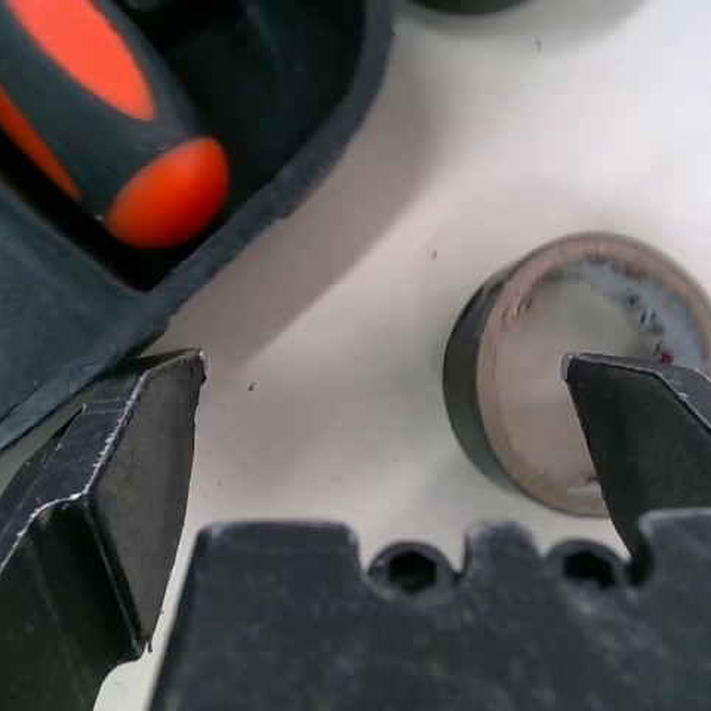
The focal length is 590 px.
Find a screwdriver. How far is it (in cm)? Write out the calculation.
Location: (65, 73)
Edges: (19, 145), (145, 42)
Apparent size = √((145 - 19)² + (145 - 42)²) = 163 px
Physical size ≈ 2.7 cm
Distance = focal length · physical size / apparent size = 590 · 2.7 / 163 = 9.8 cm
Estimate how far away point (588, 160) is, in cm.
12.4
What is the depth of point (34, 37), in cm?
9.2
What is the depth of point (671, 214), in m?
0.125
